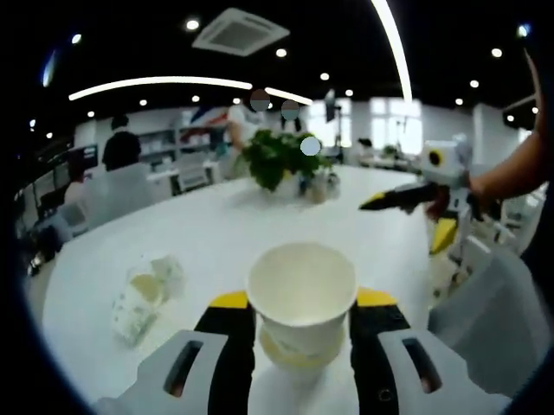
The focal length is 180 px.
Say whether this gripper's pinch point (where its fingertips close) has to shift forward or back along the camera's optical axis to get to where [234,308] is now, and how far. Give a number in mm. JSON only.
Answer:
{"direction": "back", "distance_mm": 39}

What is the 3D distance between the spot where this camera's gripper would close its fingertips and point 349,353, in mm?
158

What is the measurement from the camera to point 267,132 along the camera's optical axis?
30.69 inches

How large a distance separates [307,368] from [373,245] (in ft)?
1.230

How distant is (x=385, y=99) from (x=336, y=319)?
5.875 meters

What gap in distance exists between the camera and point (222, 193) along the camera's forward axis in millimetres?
955

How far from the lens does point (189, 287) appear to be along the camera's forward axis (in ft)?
0.957

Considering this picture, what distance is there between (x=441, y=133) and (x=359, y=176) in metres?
4.584

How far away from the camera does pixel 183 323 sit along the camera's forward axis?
0.210 m

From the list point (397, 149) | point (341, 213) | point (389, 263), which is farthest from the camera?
point (397, 149)

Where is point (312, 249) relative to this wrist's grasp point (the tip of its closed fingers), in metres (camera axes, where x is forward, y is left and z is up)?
(0.002, -0.015, 0.025)

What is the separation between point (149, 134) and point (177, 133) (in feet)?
2.781

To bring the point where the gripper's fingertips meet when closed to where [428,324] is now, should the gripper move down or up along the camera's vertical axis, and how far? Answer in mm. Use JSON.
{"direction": "down", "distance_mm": 131}

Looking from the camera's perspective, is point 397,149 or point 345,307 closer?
point 345,307

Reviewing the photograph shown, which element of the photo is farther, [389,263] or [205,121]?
[205,121]

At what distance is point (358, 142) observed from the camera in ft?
11.106

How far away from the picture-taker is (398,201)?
0.278 metres

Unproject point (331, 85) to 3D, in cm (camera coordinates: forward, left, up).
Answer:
(449.6, -109.1, 381.1)

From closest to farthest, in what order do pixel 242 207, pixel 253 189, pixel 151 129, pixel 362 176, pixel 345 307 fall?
pixel 345 307 < pixel 242 207 < pixel 253 189 < pixel 362 176 < pixel 151 129

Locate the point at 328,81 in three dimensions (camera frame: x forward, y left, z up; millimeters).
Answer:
(4225, -936, 3714)

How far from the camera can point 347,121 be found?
5030mm

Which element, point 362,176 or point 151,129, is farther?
point 151,129

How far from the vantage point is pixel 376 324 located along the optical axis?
0.211 feet

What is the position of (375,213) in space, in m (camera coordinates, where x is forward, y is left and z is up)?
(0.614, -0.283, -0.005)

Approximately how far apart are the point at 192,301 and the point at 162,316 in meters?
0.068

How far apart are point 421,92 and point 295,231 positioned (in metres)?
5.723

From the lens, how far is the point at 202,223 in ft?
1.886
